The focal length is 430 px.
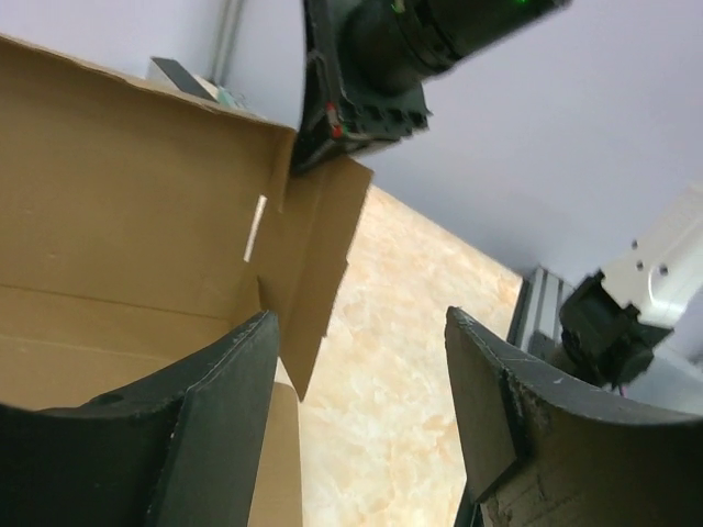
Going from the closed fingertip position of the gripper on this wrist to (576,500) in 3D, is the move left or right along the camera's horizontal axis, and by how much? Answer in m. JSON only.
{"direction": "right", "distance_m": 0.031}

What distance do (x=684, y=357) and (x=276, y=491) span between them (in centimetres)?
69.4

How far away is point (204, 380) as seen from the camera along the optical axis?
3.35 inches

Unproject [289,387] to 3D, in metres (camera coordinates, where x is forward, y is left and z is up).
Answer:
(0.360, 0.057, -0.103)

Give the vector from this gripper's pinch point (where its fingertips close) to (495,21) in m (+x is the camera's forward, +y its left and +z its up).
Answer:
(0.042, -0.062, 0.129)

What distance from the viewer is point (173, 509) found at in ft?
0.240

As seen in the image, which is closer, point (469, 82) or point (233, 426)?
point (233, 426)

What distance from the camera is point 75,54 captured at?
618 millimetres

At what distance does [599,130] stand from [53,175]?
0.676m

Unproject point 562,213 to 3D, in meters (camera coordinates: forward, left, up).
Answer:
(0.698, -0.337, 0.083)

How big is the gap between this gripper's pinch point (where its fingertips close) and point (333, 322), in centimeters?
29.9

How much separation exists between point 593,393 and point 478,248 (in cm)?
72.8

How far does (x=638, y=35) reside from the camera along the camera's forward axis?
57.0 cm

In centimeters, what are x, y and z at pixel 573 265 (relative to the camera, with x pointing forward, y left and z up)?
(72.3, -36.7, -0.2)

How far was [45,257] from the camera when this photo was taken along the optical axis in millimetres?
318

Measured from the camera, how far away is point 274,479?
298mm

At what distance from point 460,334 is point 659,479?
78 millimetres

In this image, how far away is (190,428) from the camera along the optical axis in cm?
7.6

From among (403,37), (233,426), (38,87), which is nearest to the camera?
(233,426)

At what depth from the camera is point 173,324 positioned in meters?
0.361

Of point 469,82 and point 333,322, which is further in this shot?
point 469,82

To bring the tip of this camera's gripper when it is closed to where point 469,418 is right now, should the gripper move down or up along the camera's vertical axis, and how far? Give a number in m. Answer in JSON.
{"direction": "down", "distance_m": 0.022}

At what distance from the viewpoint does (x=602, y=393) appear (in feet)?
0.254

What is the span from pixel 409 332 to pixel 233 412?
0.393m

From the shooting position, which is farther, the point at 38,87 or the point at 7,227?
the point at 7,227

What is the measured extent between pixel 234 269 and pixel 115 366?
4.54 inches

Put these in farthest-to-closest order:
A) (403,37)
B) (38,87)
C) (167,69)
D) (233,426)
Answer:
(167,69)
(38,87)
(403,37)
(233,426)
